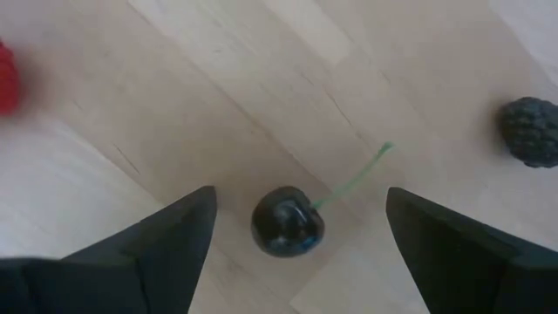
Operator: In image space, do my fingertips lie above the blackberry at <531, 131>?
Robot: no
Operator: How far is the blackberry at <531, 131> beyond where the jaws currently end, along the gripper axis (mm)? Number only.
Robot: 8
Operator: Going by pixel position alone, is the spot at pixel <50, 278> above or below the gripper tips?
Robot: below
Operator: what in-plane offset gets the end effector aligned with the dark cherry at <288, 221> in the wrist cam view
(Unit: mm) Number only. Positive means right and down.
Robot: -8, +3
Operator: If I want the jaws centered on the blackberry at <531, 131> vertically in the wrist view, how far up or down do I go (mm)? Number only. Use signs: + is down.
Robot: -28
